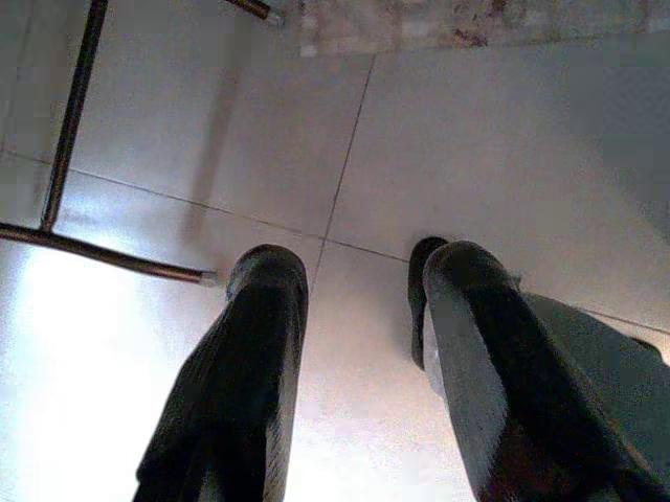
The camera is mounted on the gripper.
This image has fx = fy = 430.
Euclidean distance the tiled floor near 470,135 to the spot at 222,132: 14.9 inches.
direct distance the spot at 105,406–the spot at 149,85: 21.0 inches.
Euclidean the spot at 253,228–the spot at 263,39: 11.4 inches.
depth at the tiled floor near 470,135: 24.5 inches.
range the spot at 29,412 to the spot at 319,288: 21.8 inches.
